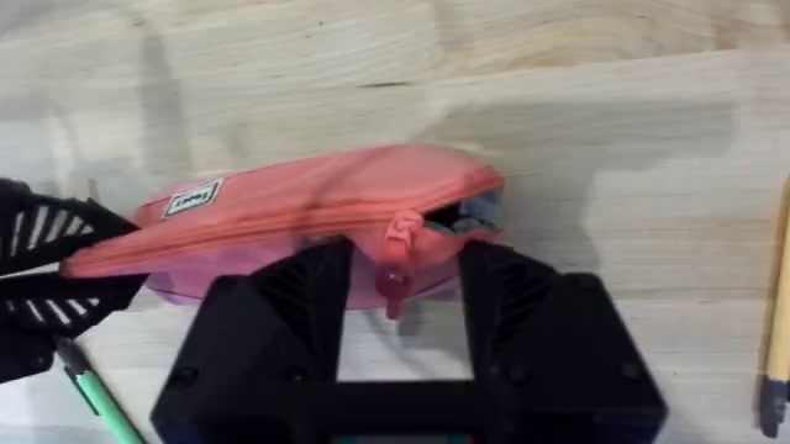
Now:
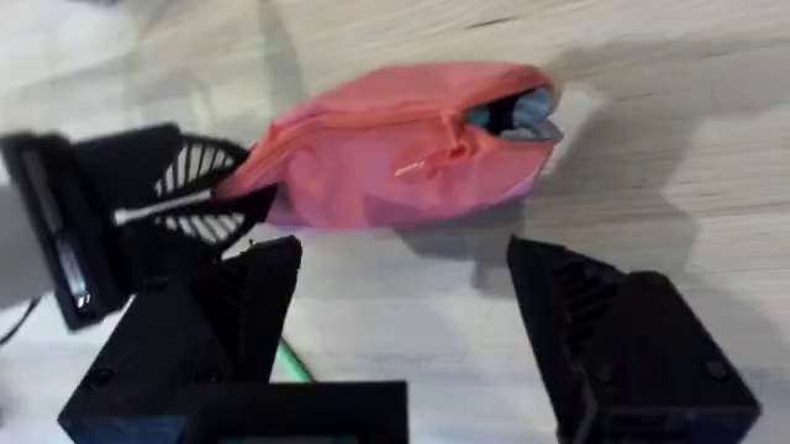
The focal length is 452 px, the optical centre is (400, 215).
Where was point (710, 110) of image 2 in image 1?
[589, 195]
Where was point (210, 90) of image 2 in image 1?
[70, 116]
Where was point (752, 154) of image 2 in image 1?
[625, 241]
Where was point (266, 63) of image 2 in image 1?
[139, 94]
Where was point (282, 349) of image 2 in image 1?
[131, 424]
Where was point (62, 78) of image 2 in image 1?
out of view
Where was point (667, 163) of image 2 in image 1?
[550, 242]
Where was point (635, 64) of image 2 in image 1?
[523, 143]
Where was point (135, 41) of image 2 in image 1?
out of view
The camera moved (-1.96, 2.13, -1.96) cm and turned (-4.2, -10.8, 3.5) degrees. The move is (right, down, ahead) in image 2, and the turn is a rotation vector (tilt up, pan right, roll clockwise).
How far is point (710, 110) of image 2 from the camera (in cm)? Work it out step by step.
Same point in image 1: (589, 195)
Lens distortion: small
Corrected for the turn = (589, 195) rotated by (4.2, 10.8, -3.5) degrees = (698, 142)
Shift in y = 142 - 110 = 32 px
Pixels from centre = 142 - 215 = -73 px
Depth = (focal length · move down - pixels from centre · move ahead) / shift = (452 · 2.13 - (-73) · (-1.96)) / 32 = (962.76 - 143.08) / 32 = 819.68 / 32 = 25.6 cm
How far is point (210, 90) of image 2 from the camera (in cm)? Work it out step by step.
Same point in image 1: (70, 116)
Lens distortion: small
Corrected for the turn = (70, 116) rotated by (4.2, 10.8, -3.5) degrees = (176, 110)
Shift in x = 176 - 210 = -34 px
Pixels from centre = 176 - 400 = -224 px
Depth = (focal length · move right - pixels from centre · move ahead) / shift = (452 · (-1.96) - (-224) · (-1.96)) / (-34) = (-885.92 - 439.04) / (-34) = -1324.96 / (-34) = 39.0 cm
